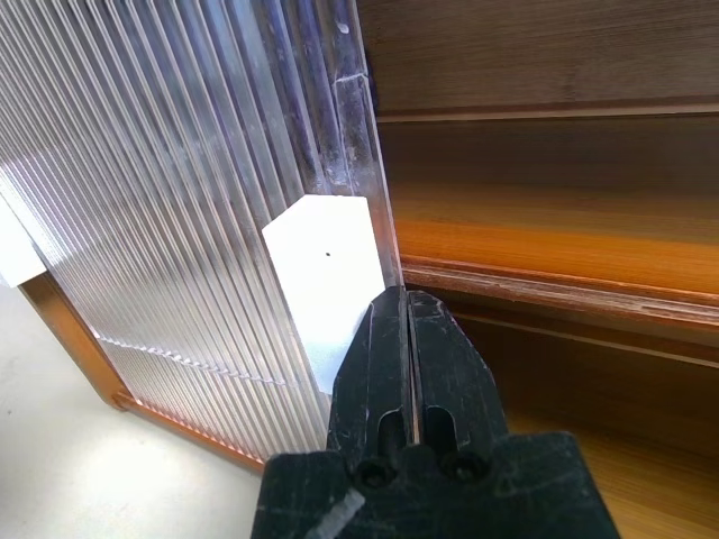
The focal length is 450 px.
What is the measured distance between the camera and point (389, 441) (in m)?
0.069

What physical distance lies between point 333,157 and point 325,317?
4.1cm

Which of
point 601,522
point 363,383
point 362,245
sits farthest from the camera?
point 362,245

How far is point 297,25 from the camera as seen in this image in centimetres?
9.9

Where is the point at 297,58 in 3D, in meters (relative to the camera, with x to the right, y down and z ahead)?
(-0.014, -0.051, 0.104)

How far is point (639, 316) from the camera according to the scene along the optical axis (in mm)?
167

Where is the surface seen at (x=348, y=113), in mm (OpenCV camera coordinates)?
(-2, -36, 100)

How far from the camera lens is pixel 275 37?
10.9 cm

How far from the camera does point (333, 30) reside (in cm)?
9.5

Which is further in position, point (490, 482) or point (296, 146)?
point (296, 146)

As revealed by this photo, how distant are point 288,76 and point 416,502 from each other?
99 mm

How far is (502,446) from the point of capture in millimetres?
62

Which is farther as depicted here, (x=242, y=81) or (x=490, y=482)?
(x=242, y=81)

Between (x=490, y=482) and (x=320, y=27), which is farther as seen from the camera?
(x=320, y=27)

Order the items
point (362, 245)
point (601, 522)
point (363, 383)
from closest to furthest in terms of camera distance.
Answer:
point (601, 522) → point (363, 383) → point (362, 245)

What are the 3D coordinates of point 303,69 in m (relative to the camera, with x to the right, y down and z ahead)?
(-0.012, -0.048, 0.103)

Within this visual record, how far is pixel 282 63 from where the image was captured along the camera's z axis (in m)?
0.110

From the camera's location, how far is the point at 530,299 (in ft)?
0.817

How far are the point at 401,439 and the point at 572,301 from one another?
0.418ft

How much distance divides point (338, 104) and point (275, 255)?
0.043 m

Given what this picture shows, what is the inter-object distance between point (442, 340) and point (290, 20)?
3.14 inches

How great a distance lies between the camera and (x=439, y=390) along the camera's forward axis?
7.2cm
